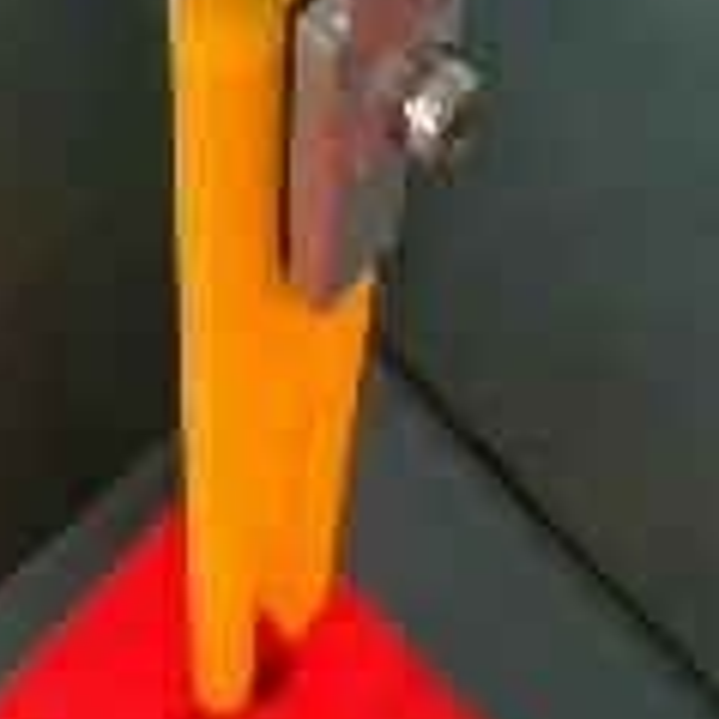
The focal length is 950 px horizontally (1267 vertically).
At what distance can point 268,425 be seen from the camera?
0.175 meters

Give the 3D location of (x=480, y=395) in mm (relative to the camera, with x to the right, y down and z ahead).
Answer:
(45, 11, 371)

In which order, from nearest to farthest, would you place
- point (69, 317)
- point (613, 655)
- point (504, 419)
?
point (69, 317) → point (613, 655) → point (504, 419)

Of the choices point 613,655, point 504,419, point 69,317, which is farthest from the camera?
point 504,419

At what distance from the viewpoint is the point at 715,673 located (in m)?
0.328

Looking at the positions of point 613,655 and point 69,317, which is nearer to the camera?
point 69,317

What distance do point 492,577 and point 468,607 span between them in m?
0.013

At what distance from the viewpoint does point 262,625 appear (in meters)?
0.270

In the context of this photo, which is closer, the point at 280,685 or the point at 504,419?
the point at 280,685

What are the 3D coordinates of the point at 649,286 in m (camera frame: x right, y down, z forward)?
(0.100, -0.019, 0.342)

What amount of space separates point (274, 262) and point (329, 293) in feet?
0.034

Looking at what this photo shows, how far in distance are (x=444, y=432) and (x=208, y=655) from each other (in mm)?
180

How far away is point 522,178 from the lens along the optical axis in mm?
365

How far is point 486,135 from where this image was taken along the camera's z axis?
1.218ft

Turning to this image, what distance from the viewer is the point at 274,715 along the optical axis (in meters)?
0.258

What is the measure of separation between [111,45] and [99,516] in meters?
0.129

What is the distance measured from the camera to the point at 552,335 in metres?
0.358

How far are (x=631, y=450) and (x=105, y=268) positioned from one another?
0.620ft

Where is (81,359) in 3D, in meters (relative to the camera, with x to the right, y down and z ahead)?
(-0.096, 0.000, 0.318)

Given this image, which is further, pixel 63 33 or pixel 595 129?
pixel 595 129

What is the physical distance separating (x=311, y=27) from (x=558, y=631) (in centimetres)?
25.2

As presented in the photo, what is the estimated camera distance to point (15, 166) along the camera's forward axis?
0.278 metres

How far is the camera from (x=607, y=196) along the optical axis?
0.350m
